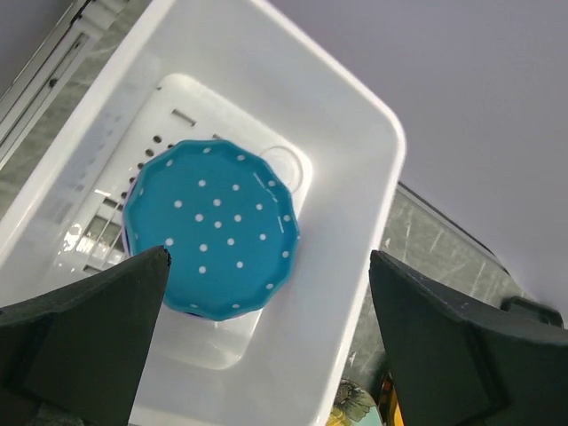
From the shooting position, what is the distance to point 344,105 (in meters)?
0.383

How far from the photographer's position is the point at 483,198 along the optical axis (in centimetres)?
58.0

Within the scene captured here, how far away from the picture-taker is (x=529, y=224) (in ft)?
1.940

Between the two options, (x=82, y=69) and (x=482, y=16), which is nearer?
(x=482, y=16)

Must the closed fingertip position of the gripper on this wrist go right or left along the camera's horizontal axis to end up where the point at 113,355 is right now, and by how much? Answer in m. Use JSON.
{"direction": "left", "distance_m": 0.044}

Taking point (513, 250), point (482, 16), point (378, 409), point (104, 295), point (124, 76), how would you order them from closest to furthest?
point (104, 295), point (124, 76), point (482, 16), point (378, 409), point (513, 250)

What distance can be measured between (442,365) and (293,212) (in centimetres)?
35.1

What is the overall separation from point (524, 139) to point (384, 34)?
22.4 cm

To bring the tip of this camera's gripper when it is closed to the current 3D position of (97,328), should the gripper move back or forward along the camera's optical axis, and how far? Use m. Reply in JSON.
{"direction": "back", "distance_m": 0.057}

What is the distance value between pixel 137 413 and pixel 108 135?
231mm

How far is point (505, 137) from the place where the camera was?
0.435 meters

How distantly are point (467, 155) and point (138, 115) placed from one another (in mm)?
441

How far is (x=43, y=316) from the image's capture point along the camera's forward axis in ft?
0.243

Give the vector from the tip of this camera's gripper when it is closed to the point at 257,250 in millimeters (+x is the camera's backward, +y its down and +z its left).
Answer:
(-257, 24, 23)

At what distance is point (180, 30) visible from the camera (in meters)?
0.334

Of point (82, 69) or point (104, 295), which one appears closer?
point (104, 295)

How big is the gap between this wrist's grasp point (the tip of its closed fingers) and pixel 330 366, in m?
0.205

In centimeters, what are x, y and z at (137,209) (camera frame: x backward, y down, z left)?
(-33.9, -0.5, 14.3)

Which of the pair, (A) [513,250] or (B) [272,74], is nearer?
(B) [272,74]

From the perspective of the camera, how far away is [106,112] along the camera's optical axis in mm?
251

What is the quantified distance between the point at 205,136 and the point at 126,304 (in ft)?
1.113

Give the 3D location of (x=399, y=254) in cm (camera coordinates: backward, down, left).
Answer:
(-60.3, 6.8, -20.3)

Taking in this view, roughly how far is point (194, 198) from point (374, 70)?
0.261 m

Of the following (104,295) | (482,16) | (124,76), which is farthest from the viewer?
(482,16)

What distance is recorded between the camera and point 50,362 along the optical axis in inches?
2.91

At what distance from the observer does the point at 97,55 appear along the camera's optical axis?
1.279 ft

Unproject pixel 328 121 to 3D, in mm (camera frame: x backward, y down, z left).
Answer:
(-416, -113, -55)
